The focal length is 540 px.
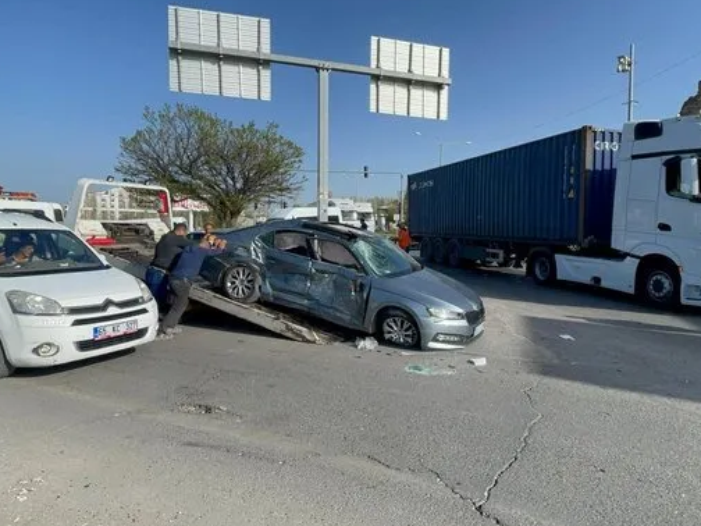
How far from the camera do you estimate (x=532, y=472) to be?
3.38m

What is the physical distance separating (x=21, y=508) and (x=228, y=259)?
4.98 meters

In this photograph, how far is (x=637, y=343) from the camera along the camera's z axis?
22.8ft

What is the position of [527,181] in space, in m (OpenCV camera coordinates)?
(4.25, -1.95, 12.60)

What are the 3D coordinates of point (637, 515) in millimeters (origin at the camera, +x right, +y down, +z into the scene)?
(1586, 1395, 2844)

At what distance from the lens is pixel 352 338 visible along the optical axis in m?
7.15

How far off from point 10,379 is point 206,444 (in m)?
2.71

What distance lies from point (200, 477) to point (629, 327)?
6.89 m

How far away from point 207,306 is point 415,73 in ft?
29.6

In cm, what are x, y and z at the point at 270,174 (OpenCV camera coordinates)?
(-472, -530, 3304)

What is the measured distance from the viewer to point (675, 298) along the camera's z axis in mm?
9020

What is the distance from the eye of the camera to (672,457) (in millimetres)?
3530

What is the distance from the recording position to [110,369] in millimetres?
5776

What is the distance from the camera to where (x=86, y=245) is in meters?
6.72

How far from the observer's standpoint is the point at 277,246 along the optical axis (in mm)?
7724

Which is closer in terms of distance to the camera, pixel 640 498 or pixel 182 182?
pixel 640 498

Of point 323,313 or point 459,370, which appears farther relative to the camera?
point 323,313

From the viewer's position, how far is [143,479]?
11.2ft

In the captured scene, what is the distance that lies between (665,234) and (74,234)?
913cm

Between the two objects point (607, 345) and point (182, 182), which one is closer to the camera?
point (607, 345)

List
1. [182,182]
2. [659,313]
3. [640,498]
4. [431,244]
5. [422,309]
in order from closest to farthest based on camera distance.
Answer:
[640,498] < [422,309] < [659,313] < [431,244] < [182,182]

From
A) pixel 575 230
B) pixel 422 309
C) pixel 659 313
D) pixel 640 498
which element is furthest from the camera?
pixel 575 230

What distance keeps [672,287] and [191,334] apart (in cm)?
801
